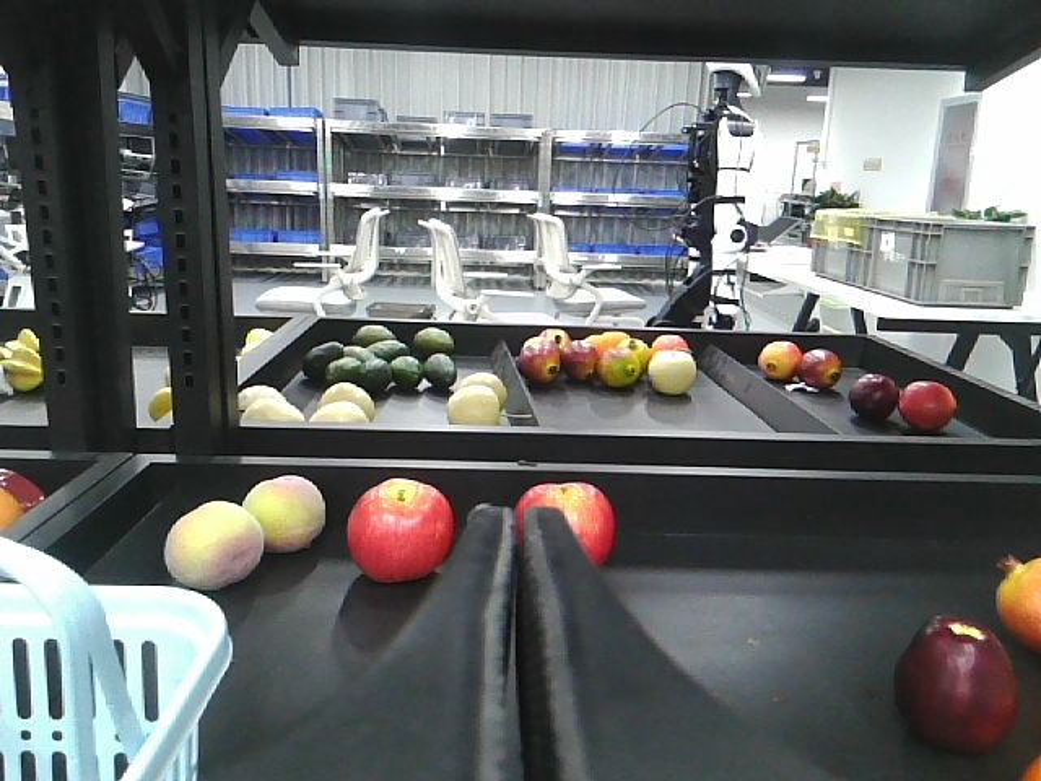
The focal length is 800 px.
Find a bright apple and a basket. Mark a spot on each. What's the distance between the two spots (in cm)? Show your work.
Bright apple: pixel (402, 521), depth ≈ 71.5 cm
Basket: pixel (70, 630), depth ≈ 26.2 cm
Gap across the image ≈ 6.8 cm
Depth gap = 71.5 - 26.2 = 45.3 cm
Total distance = √(gap across the image² + depth gap²) = √(6.8² + 45.3²) = 45.8 cm
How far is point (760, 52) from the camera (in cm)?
118.7
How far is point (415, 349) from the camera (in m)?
1.541
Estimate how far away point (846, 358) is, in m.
1.618
